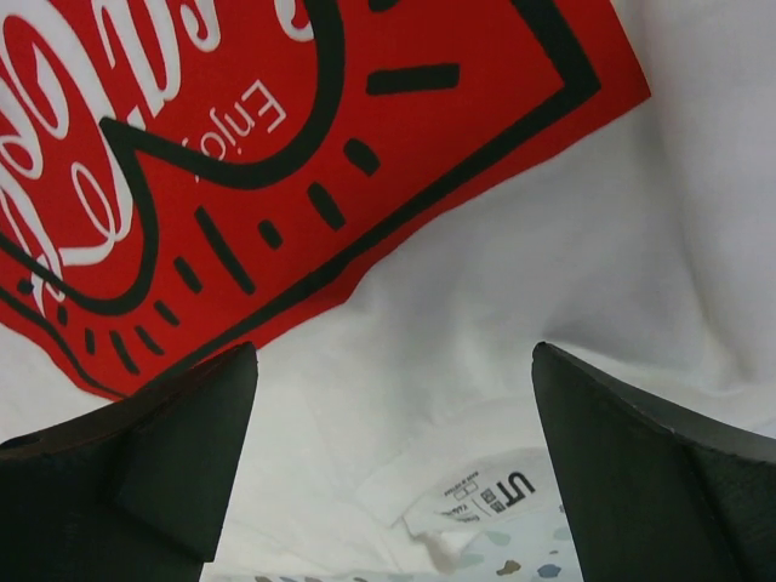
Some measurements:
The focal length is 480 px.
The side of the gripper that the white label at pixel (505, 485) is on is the right.
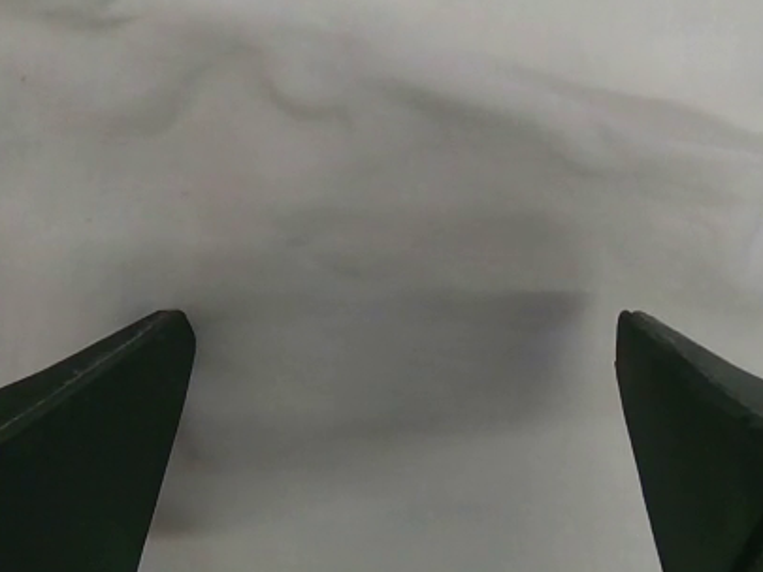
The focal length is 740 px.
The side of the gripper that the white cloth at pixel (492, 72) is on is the right.
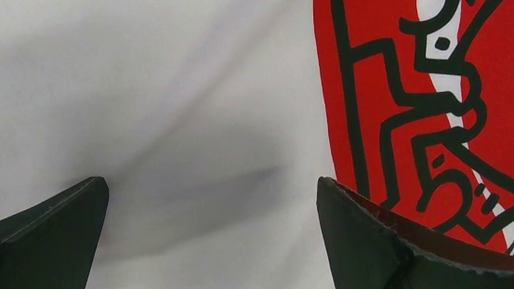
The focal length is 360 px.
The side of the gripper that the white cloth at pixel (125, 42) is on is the left.
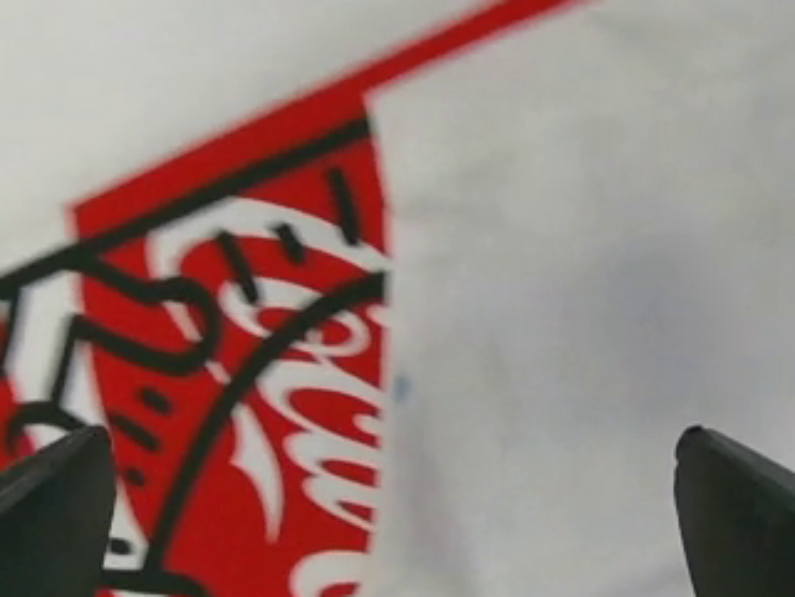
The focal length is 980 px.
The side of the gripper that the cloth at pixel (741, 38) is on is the right.
